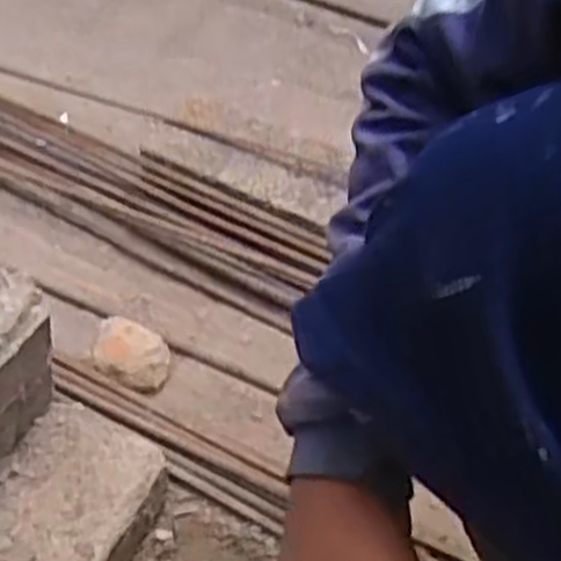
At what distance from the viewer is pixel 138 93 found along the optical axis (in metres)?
1.001

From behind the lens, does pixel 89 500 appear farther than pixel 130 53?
No

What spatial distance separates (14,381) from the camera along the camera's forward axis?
566 millimetres

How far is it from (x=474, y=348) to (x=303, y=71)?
0.814 m

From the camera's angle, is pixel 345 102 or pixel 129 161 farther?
pixel 345 102

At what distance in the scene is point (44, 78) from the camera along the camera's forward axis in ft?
3.118

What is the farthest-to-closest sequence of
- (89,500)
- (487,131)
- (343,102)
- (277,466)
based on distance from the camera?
(343,102), (277,466), (89,500), (487,131)

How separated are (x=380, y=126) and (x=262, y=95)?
24.48 inches

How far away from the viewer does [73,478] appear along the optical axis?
1.997 ft

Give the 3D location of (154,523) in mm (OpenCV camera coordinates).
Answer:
(-92, 177, 659)

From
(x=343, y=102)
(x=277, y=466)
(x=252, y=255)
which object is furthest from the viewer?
(x=343, y=102)

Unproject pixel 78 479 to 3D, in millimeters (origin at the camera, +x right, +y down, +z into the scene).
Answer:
(-138, 135, 609)

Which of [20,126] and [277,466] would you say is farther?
[20,126]

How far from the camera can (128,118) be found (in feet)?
3.154

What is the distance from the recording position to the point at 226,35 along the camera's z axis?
42.41 inches

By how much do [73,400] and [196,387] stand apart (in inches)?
4.09

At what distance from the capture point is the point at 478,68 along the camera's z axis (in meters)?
0.343

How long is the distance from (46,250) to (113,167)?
0.103 metres

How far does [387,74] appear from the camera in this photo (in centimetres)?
41.2

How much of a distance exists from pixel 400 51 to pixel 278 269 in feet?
1.349

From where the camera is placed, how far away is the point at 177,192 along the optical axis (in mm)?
833

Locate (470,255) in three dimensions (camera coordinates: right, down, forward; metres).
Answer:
(0.056, -0.008, 0.273)

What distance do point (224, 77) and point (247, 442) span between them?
486mm
